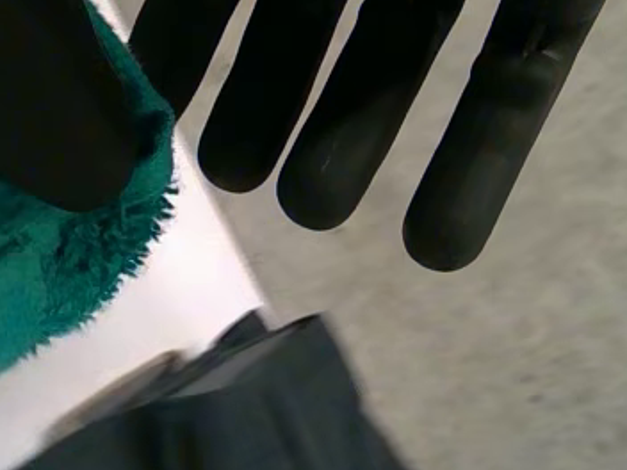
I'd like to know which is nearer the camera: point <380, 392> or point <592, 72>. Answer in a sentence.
That would be point <592, 72>.
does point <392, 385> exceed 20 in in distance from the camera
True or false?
True.
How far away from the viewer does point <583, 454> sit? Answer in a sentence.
Point <583, 454> sits about 28.1 in away.
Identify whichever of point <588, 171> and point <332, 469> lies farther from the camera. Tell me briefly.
Point <588, 171>, by depth.
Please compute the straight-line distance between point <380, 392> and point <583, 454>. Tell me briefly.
Approximately 7.9 in.
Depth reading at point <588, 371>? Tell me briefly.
Approximately 27.4 in.
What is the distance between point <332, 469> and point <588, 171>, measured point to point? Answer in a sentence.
It's about 16.7 in.
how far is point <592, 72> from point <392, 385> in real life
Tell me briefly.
roughly 13.9 in
